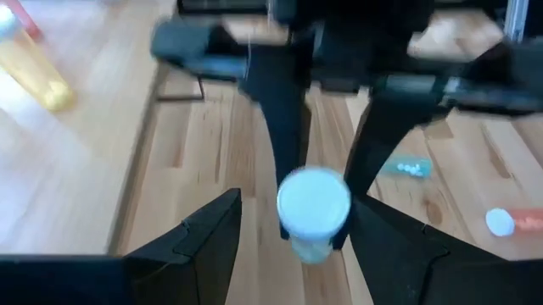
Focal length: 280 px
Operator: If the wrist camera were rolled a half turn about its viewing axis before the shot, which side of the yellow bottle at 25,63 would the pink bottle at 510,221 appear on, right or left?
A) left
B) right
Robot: A
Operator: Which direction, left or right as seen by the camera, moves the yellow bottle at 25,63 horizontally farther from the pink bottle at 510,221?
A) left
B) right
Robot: A
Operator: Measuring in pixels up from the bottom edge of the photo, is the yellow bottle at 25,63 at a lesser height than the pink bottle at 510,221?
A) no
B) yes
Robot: A
